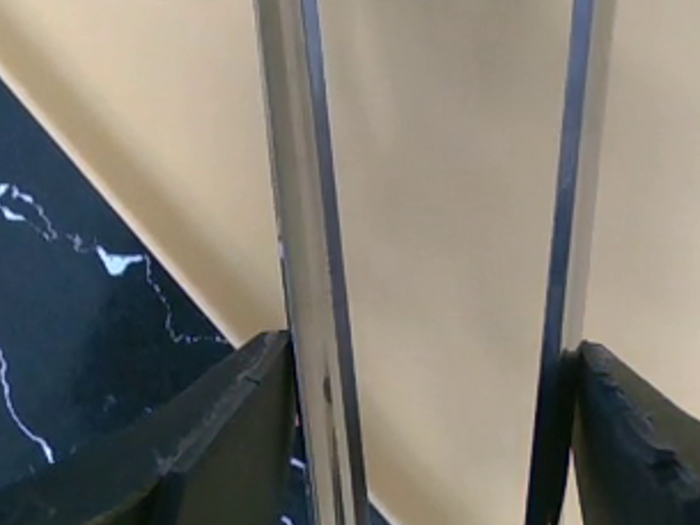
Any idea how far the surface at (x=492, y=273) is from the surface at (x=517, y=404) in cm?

2.9

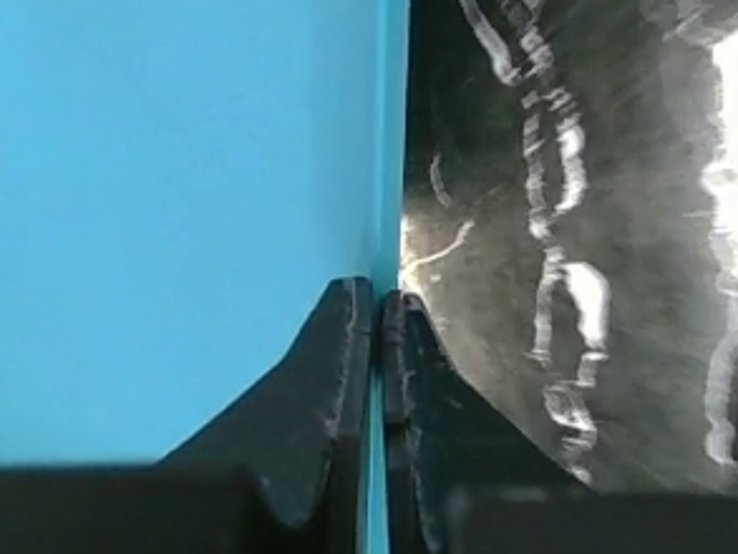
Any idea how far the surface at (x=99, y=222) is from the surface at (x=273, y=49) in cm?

4.2

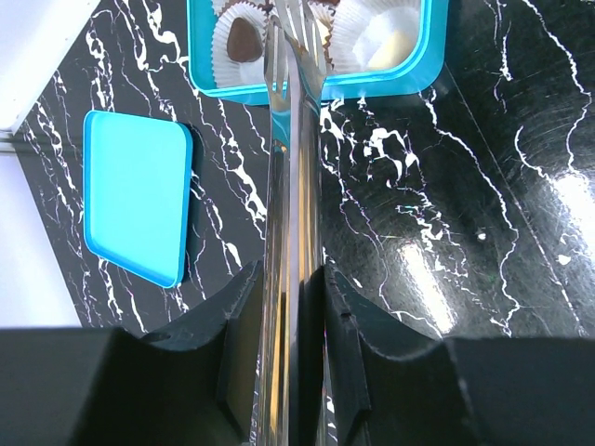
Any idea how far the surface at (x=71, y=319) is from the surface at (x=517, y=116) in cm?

63.7

